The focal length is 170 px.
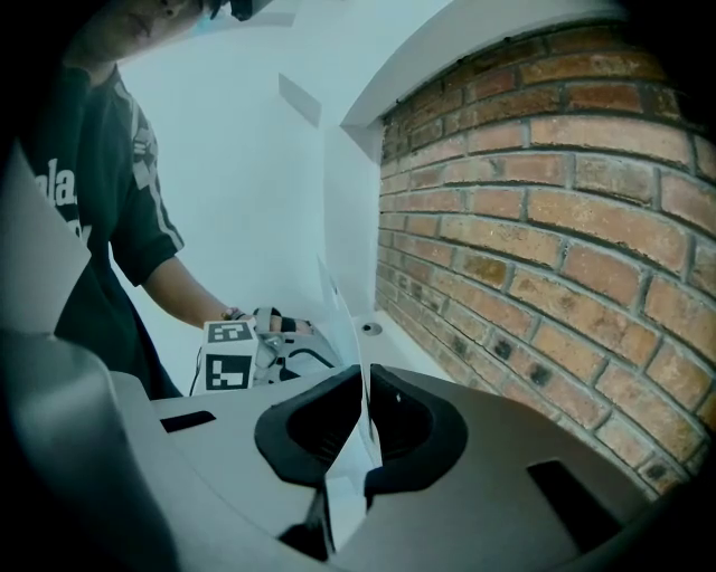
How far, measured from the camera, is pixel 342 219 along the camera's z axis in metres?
0.563

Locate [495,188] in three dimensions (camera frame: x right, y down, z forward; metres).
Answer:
(0.214, -0.160, 0.214)

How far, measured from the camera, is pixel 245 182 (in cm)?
42.5

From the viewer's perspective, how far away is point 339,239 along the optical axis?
587 millimetres

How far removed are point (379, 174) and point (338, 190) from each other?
160mm

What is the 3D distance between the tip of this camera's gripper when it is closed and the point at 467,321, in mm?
295

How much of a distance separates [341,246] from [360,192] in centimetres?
20.2

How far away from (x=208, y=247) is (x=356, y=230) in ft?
1.754

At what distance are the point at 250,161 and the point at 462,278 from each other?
0.683 m

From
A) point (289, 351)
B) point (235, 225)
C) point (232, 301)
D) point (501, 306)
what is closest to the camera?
point (289, 351)

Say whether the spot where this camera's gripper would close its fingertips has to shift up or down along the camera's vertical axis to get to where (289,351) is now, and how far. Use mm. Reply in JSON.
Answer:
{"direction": "down", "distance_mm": 36}

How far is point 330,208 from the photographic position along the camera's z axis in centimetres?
53.7

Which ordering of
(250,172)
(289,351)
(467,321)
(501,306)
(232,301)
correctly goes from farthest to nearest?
(232,301)
(250,172)
(467,321)
(501,306)
(289,351)

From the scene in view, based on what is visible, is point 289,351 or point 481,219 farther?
point 481,219

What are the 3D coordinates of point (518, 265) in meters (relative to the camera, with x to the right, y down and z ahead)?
(0.235, -0.031, 0.205)

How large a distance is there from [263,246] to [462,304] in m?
0.603

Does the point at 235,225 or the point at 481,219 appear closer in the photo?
the point at 481,219

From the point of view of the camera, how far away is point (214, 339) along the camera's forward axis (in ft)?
0.457

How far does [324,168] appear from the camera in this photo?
0.481 metres

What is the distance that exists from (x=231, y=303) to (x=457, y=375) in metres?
0.766

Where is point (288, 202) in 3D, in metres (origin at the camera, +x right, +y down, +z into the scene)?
(-0.248, -0.269, 0.490)

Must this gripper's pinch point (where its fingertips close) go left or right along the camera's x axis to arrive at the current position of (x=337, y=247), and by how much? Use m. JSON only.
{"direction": "left", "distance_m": 0.091}

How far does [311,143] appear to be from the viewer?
0.437 m

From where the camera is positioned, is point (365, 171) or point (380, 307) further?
point (380, 307)

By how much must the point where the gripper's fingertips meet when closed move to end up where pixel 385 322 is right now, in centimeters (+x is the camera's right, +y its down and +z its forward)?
(7.9, 7.3, 46.3)

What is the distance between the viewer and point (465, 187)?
26.5 cm

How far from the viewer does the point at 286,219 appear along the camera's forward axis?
0.509m
